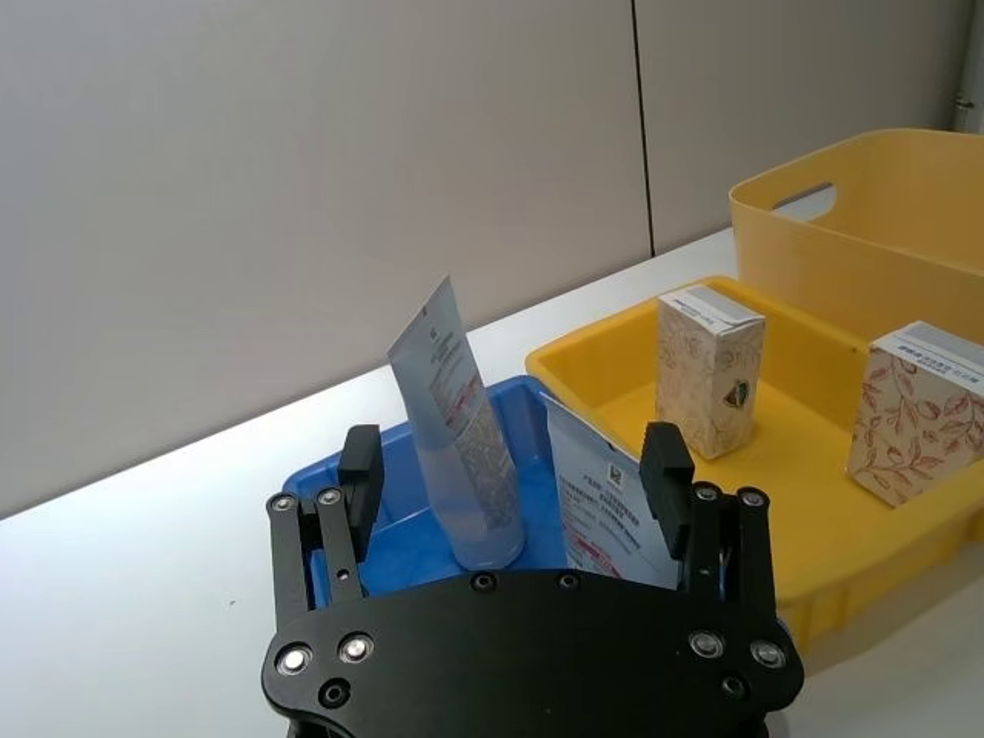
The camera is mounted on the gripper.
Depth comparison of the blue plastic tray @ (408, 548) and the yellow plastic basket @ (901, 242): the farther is the yellow plastic basket.
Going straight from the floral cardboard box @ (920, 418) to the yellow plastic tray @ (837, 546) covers 8 centimeters.
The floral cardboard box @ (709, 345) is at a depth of 34 centimeters.
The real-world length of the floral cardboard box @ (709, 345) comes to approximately 10 centimeters.
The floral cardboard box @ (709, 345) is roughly 6 centimeters across.
